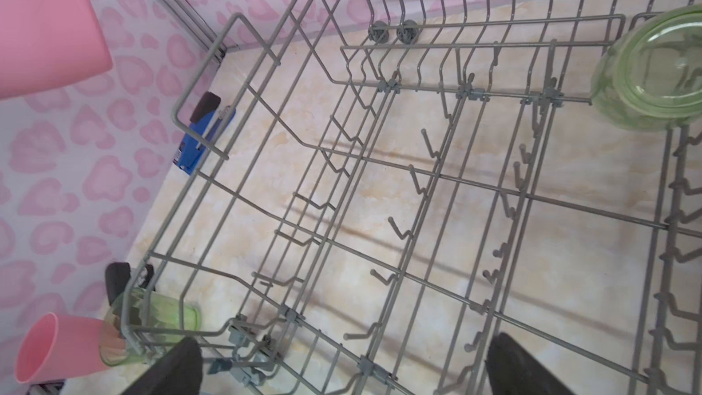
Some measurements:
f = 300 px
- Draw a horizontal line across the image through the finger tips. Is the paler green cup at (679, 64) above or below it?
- above
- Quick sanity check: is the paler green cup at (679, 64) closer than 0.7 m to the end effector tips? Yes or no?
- yes
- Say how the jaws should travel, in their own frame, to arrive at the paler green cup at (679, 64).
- right: 0.223 m, up: 0.066 m, forward: 0.142 m
